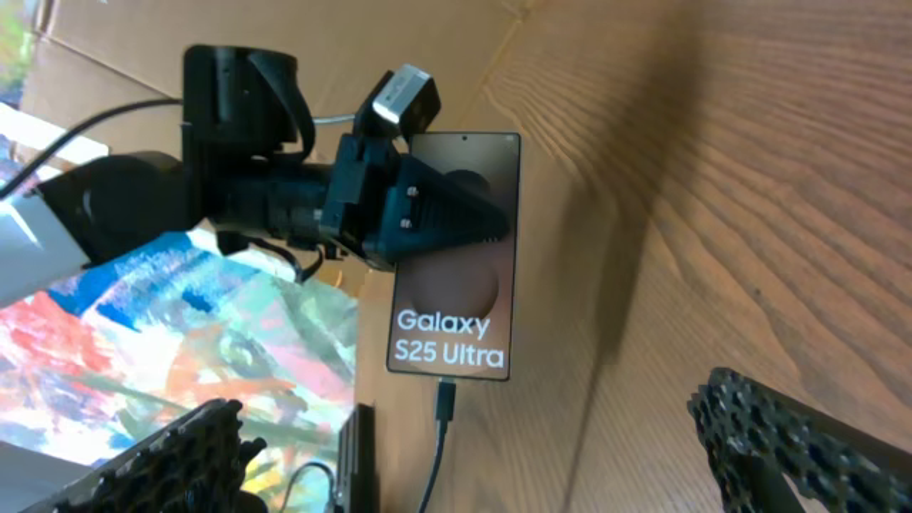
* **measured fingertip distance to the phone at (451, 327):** 0.18m.
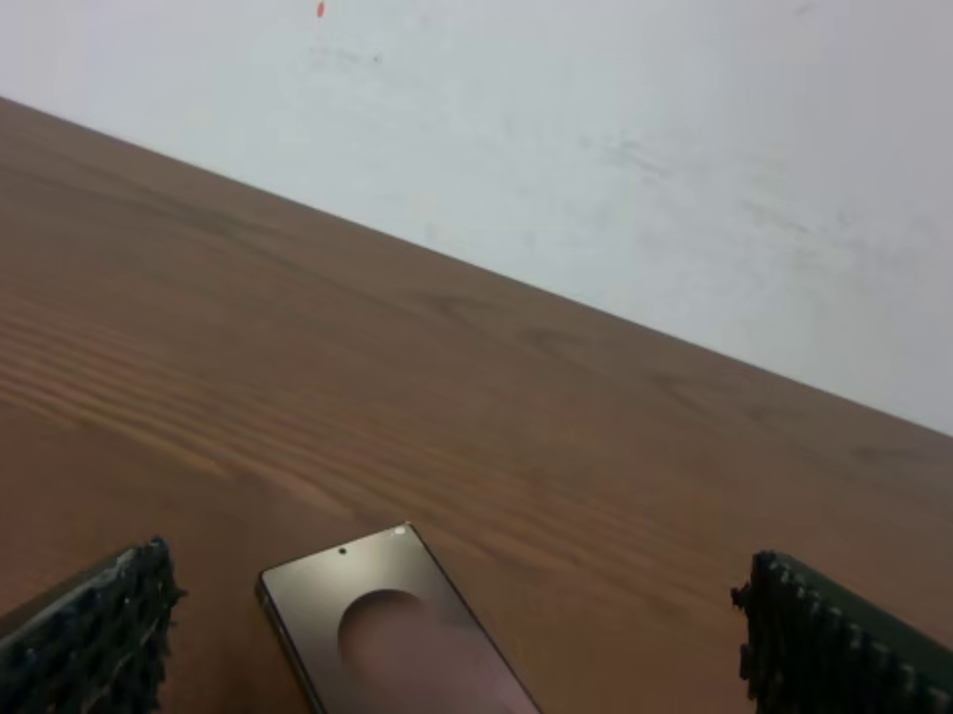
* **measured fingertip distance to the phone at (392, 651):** 0.18m.
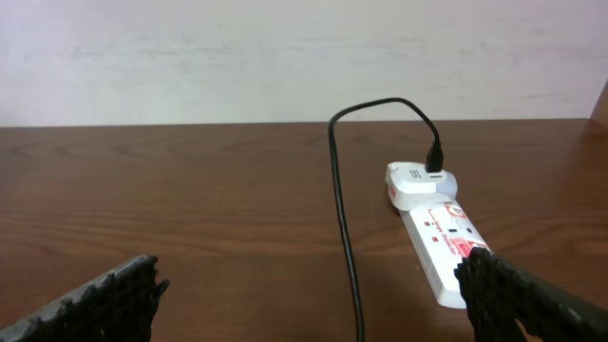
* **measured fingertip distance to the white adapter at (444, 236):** 0.25m.
